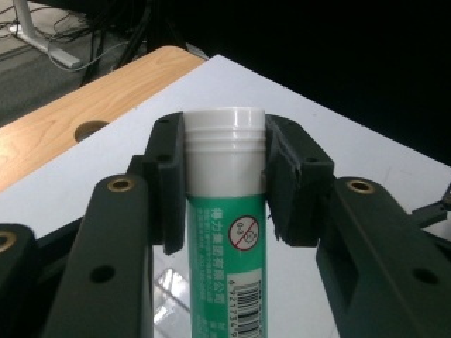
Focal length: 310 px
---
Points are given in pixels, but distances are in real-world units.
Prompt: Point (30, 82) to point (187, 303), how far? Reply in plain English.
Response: The Euclidean distance from point (30, 82) to point (187, 303) measures 142.8 cm.

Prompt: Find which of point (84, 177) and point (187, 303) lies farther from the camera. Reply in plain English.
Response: Of point (84, 177) and point (187, 303), the one sitting further away is point (84, 177).

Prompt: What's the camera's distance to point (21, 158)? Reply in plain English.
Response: The depth of point (21, 158) is 31.5 cm.

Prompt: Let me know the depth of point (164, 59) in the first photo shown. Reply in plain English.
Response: The estimated depth of point (164, 59) in the first photo shown from the camera is 48.8 cm.

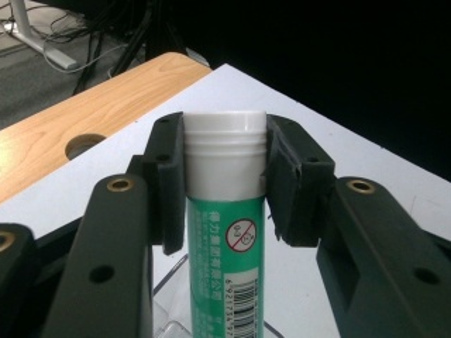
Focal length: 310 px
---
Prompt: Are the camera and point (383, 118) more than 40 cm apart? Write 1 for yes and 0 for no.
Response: 1

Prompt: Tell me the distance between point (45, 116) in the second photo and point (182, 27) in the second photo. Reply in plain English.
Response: Measured in 3D, the distance from point (45, 116) in the second photo to point (182, 27) in the second photo is 102.3 cm.

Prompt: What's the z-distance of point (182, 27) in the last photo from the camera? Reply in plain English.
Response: From where the picture was taken, point (182, 27) in the last photo is about 121.9 cm away.

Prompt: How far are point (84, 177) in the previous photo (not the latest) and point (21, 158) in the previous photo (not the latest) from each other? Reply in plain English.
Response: The Euclidean distance from point (84, 177) in the previous photo (not the latest) to point (21, 158) in the previous photo (not the latest) measures 8.8 cm.

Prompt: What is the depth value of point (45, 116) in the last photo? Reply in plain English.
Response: Point (45, 116) in the last photo sits 33.2 cm from the camera.

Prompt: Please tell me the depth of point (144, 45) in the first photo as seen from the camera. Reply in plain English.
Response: Looking through the camera, point (144, 45) in the first photo is about 137.6 cm away.

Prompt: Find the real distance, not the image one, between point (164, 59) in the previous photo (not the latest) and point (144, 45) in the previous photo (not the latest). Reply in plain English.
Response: distance from point (164, 59) in the previous photo (not the latest) to point (144, 45) in the previous photo (not the latest) is roughly 100.7 cm

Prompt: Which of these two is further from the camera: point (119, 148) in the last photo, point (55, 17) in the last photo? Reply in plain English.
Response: Of point (119, 148) in the last photo and point (55, 17) in the last photo, the camera is farther from point (55, 17) in the last photo.

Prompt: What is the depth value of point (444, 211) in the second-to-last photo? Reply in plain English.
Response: The camera depth at point (444, 211) in the second-to-last photo is 27.8 cm.

